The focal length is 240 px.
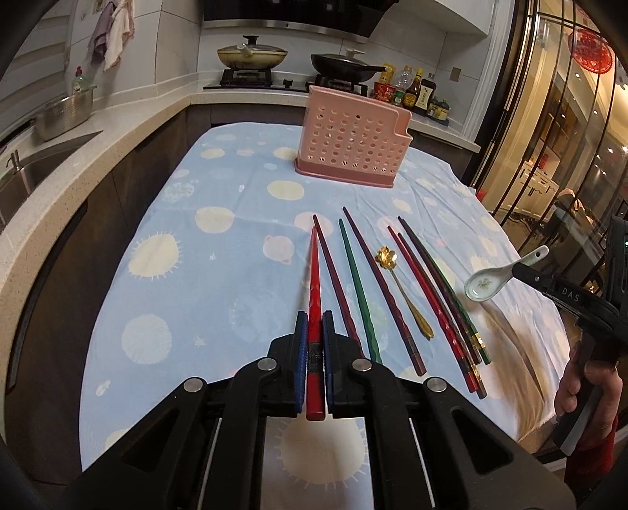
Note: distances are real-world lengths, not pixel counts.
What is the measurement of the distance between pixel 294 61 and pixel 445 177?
1.078m

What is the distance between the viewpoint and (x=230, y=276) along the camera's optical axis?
0.724ft

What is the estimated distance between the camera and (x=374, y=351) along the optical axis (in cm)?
18.9

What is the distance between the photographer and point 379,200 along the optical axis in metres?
0.376

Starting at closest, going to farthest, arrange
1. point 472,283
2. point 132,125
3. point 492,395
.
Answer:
point 492,395, point 472,283, point 132,125

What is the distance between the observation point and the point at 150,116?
1.296 feet

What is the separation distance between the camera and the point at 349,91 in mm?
945

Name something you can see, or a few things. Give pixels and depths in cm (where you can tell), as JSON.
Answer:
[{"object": "gold spoon", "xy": [404, 290], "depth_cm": 25.0}, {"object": "red chopstick", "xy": [314, 290]}, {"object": "pink perforated utensil holder", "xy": [351, 143], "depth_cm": 35.3}, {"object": "sink", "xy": [24, 173]}]

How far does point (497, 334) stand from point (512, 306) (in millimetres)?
79

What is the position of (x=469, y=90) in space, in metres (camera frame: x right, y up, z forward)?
(0.845, 0.900, 0.882)

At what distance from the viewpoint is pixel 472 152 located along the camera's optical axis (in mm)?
967

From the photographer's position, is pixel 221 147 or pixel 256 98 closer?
pixel 221 147

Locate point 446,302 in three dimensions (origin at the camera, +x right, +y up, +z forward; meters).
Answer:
(0.155, -0.056, 0.248)

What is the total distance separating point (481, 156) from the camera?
97.5 centimetres

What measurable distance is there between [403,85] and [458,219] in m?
1.202

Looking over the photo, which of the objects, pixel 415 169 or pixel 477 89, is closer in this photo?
pixel 415 169

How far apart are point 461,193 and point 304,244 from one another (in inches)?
18.40

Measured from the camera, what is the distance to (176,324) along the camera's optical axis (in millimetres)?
173
